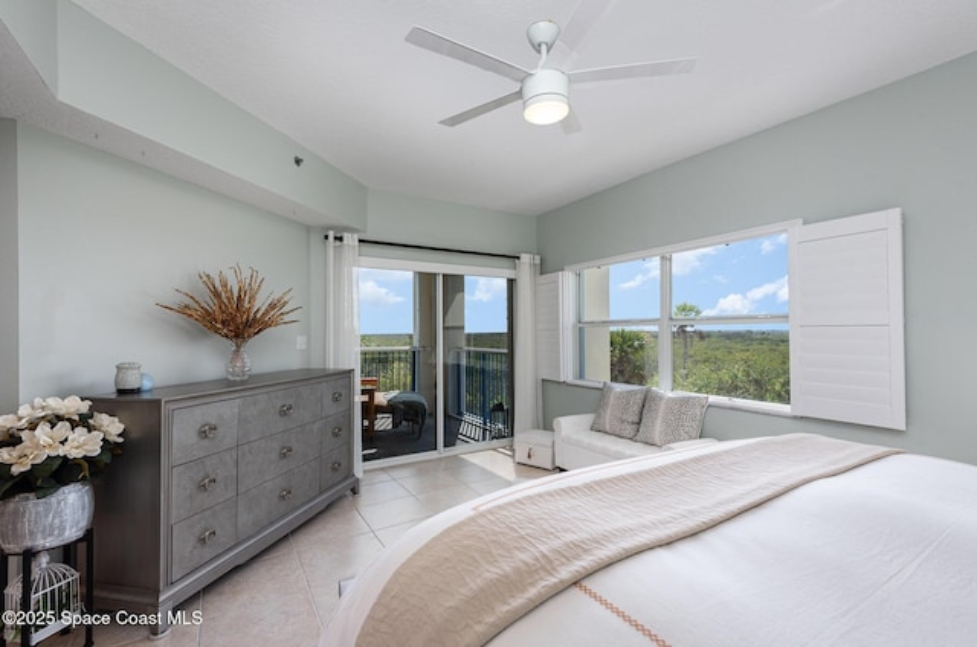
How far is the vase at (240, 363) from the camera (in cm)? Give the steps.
Edge pixels: (238, 340), (238, 380)
Physical span: about 25.4 cm
Span in the image = 380 - 340 = 40 px
Focal length: about 430 px
Depth = focal length * physical span / span in the image = 430 * 25.4 / 40 = 273.1 cm
